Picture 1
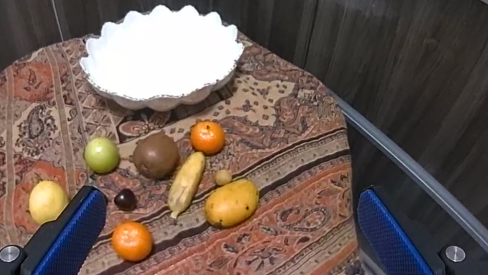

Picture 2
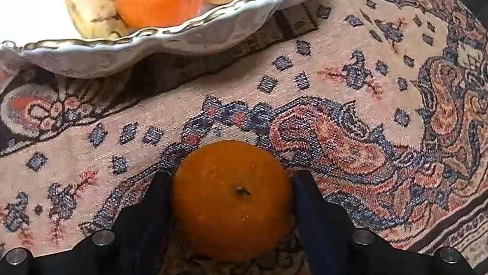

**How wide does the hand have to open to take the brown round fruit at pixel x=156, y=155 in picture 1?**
6.1 centimeters

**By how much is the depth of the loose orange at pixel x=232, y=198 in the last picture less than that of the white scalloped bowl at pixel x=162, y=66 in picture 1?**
47.4 centimeters

